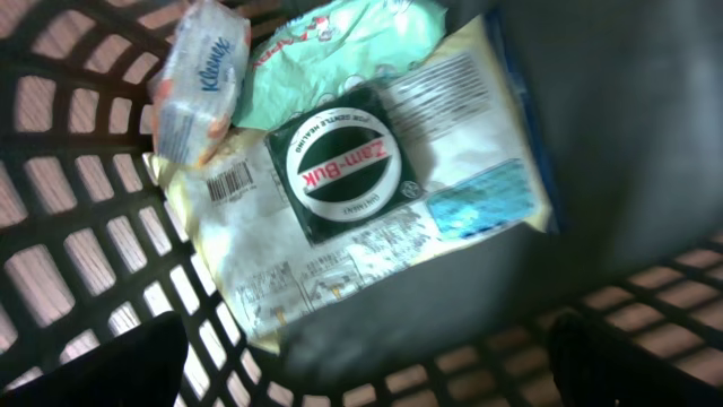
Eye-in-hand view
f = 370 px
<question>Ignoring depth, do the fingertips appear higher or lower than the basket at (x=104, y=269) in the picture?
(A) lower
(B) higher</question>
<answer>A</answer>
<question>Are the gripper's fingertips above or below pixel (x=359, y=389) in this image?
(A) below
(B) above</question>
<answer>B</answer>
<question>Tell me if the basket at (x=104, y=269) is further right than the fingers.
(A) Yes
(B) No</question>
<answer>B</answer>
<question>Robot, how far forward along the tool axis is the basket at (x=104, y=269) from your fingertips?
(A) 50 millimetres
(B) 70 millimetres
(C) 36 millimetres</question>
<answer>A</answer>
